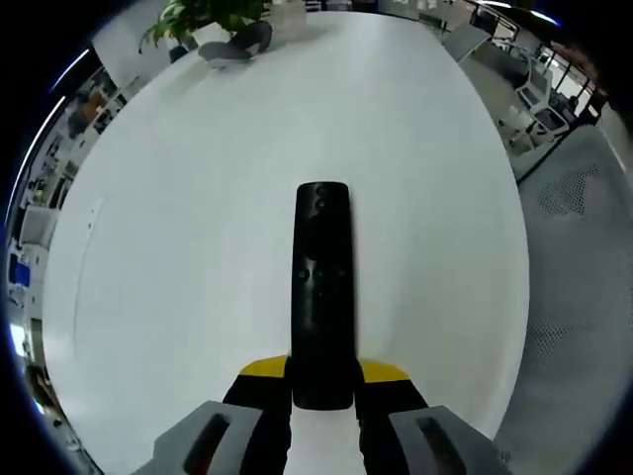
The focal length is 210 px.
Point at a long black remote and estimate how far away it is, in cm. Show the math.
Position in the image: (321, 287)
Edges: (292, 296), (354, 296)
Size in pixels = 354 - 292 = 62 px
Actual size ≈ 3.5 cm
Depth = focal length * actual size / size in pixels = 210 * 3.5 / 62 = 11.9 cm
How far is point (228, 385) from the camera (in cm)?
11.8
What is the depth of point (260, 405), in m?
0.062
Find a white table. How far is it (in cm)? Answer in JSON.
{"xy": [178, 228], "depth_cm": 15.6}
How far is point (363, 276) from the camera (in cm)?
13.8
